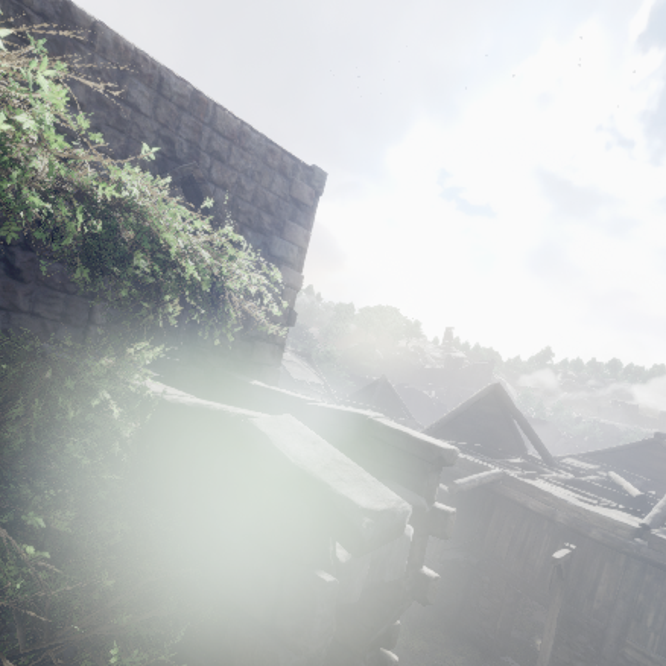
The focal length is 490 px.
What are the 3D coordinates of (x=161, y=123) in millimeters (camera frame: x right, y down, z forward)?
(-2658, -3208, 7949)

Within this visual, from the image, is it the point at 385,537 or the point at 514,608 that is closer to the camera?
the point at 385,537

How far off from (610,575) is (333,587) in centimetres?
1417

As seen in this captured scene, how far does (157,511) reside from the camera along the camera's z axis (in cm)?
315

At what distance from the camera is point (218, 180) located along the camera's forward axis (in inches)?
346

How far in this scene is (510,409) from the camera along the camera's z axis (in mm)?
22854

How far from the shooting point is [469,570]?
16427mm

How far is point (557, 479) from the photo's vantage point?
19.0 m

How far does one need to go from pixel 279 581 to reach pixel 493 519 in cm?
1549

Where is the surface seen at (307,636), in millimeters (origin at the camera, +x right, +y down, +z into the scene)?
(-147, 1779, 2707)

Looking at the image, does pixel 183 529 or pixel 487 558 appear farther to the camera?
pixel 487 558

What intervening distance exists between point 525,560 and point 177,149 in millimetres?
15232

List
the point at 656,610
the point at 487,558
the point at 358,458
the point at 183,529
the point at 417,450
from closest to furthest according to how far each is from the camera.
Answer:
the point at 183,529 < the point at 417,450 < the point at 358,458 < the point at 656,610 < the point at 487,558

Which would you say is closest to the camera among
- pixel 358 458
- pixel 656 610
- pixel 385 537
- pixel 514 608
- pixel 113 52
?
pixel 385 537

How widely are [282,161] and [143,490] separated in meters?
7.34

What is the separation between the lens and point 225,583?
320 centimetres

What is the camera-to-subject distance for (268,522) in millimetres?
3053

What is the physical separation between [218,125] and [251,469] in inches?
279

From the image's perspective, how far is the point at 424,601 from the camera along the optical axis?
5836 millimetres

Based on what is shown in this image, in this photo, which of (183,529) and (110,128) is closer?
(183,529)

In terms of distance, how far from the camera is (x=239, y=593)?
3.10m

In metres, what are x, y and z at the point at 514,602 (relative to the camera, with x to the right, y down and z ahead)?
(5.91, 8.83, 15.01)

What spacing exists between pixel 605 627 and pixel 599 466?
17.8 meters
